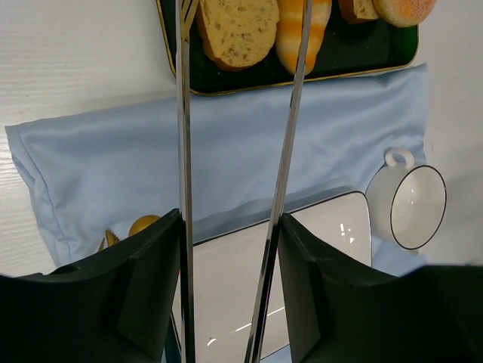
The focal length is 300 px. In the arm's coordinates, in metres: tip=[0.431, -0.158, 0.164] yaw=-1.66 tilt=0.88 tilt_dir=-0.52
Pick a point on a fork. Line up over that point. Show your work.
Fork: at (183, 151)
Where the gripper would land: (168, 187)
Gap right in the picture ~ 0.012 m
Gap up in the picture ~ 0.033 m
Picture right, in the arm's axes = (cos(yaw), sin(yaw)) = (cos(-1.66), sin(-1.66)) = (-0.089, -0.996)
Picture up, in the arm's axes = (-sin(yaw), cos(yaw)) = (0.996, -0.089)
Move = gap right * picture right + gap up * picture up = 0.012 * (-0.089, -0.996) + 0.033 * (0.996, -0.089) = (0.032, -0.015) m
New position = tip + move = (0.431, -0.158) + (0.032, -0.015) = (0.463, -0.173) m
Length of the move = sqrt(0.032**2 + (-0.015)**2) = 0.035 m
Lined up before moving (within 0.02 m)? 0.035 >= 0.02, so no
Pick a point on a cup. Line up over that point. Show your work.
Cup: at (406, 192)
Where the gripper would land: (168, 187)
Gap right in the picture ~ 0.315 m
Gap up in the picture ~ -0.020 m
Picture right, in the arm's axes = (cos(yaw), sin(yaw)) = (cos(-1.66), sin(-1.66)) = (-0.089, -0.996)
Picture up, in the arm's axes = (-sin(yaw), cos(yaw)) = (0.996, -0.089)
Move = gap right * picture right + gap up * picture up = 0.315 * (-0.089, -0.996) + (-0.020) * (0.996, -0.089) = (-0.048, -0.312) m
New position = tip + move = (0.431, -0.158) + (-0.048, -0.312) = (0.383, -0.470) m
Length of the move = sqrt((-0.048)**2 + (-0.312)**2) = 0.316 m
Lined up before moving (within 0.02 m)? 0.316 >= 0.02, so no
